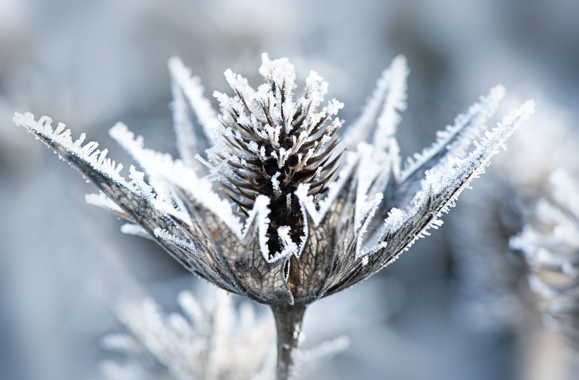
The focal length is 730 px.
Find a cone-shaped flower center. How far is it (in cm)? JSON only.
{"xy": [275, 145], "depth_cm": 8.7}
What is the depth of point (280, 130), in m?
0.089
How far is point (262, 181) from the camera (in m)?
0.091
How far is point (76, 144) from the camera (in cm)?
8.3
